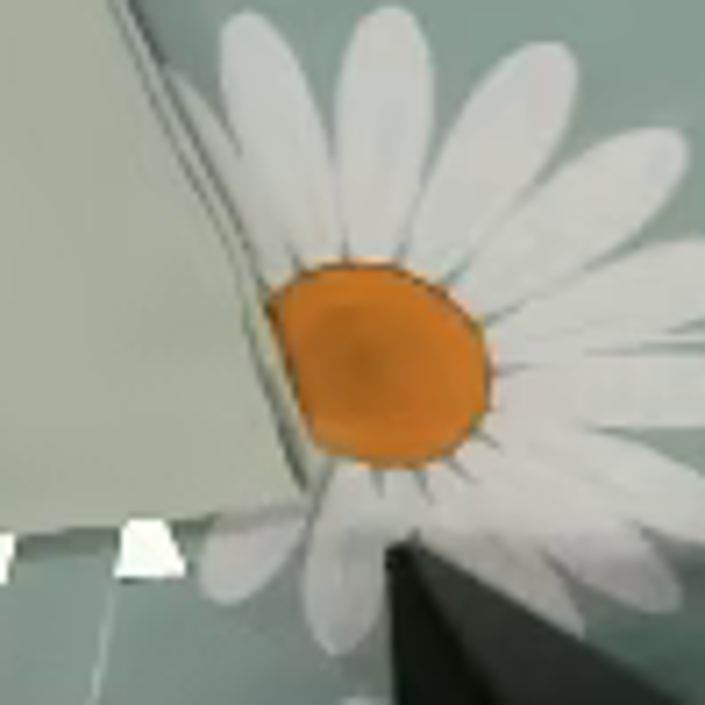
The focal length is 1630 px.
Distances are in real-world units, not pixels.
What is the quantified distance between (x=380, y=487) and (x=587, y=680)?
12.4 centimetres

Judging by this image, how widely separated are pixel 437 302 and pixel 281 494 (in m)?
0.049

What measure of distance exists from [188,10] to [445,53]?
0.039 m

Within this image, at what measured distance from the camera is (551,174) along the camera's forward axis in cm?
24.2

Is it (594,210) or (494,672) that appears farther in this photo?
(594,210)

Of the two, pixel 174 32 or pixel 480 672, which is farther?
pixel 174 32

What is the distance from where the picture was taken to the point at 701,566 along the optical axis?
272 millimetres

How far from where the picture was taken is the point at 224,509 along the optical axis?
0.947 ft

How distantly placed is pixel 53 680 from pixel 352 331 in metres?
0.110

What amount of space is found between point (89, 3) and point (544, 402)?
0.310 ft

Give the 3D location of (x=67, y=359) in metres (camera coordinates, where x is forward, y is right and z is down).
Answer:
(0.281, -0.049, 0.001)

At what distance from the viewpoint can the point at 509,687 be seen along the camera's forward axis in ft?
0.518

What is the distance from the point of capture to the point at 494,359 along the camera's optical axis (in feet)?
0.857

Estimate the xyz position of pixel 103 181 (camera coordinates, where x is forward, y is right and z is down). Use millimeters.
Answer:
(262, -40, -28)

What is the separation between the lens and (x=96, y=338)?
0.277 meters

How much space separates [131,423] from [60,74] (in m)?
0.065

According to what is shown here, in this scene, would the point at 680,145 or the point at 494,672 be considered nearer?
the point at 494,672

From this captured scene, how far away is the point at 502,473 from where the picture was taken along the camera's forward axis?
272 millimetres

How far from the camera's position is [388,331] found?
263mm

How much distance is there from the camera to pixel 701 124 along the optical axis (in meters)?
0.233

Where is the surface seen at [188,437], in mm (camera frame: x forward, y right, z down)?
(283, -28, 15)
